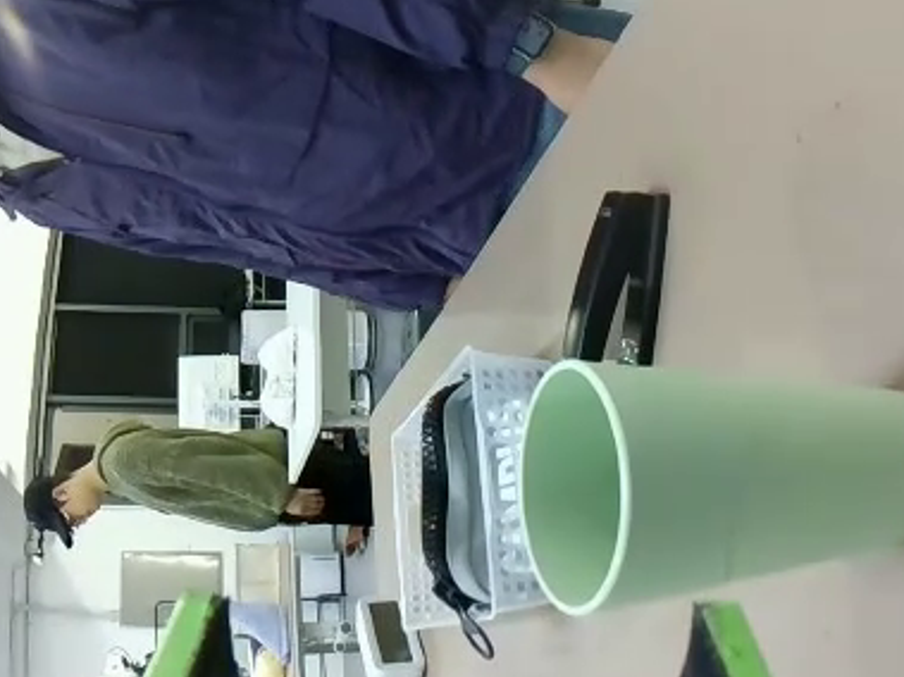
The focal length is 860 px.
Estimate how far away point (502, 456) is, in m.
0.686
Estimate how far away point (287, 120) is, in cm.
74.8
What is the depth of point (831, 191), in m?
0.370
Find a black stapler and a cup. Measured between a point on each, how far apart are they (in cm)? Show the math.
Black stapler: at (626, 249), depth ≈ 51.4 cm
Cup: at (673, 482), depth ≈ 25.1 cm
Difference across the image ≈ 11.6 cm
Depth difference = 51.4 - 25.1 = 26.3 cm
Straight-line distance = sqrt(difference across the image^2 + depth difference^2) = sqrt(11.6^2 + 26.3^2) = 28.7 cm
